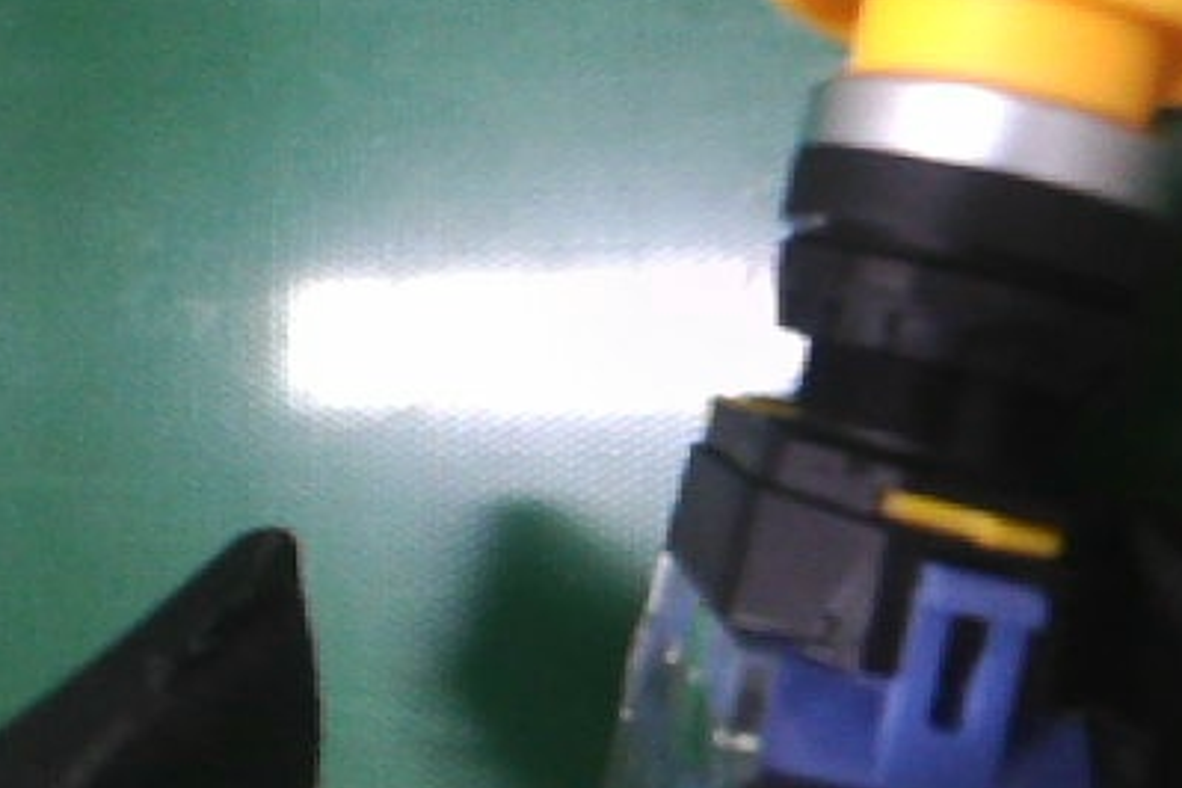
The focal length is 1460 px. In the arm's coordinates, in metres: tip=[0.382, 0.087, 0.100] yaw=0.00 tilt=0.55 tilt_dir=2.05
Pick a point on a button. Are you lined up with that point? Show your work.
Button: pixel (937, 505)
Going straight down, the gripper lands at: (727, 633)
Gap right in the image ≈ 0.020 m
Gap up in the image ≈ 0.011 m
Image right, in the arm's axes = (cos(yaw), sin(yaw)) = (cos(0.00), sin(0.00)) = (1.000, 0.000)
Image up, in the arm's axes = (-sin(yaw), cos(yaw)) = (0.000, 1.000)
Move = gap right · image right + gap up · image up = 0.020 · (1.000, 0.000) + 0.011 · (0.000, 1.000) = (0.020, 0.011) m
New position = tip + move = (0.382, 0.087) + (0.020, 0.011) = (0.402, 0.098) m
Length of the move = √(0.020² + 0.011²) = 0.023 m
Lined up (within 0.02 m)? 0.023 ≥ 0.02, so no
